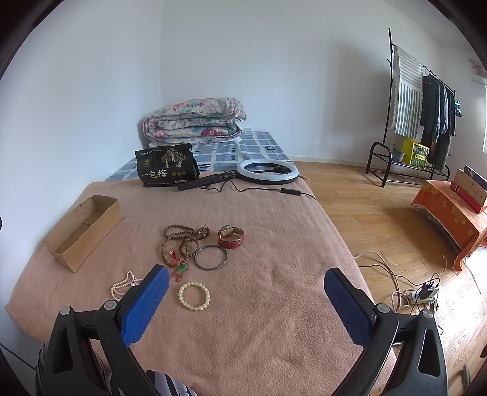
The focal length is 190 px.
the red-strapped watch seen at (231,238) width, estimated: 6.3 cm
farther from camera (the black bag seen at (166,166) vs the red-strapped watch seen at (231,238)): The black bag
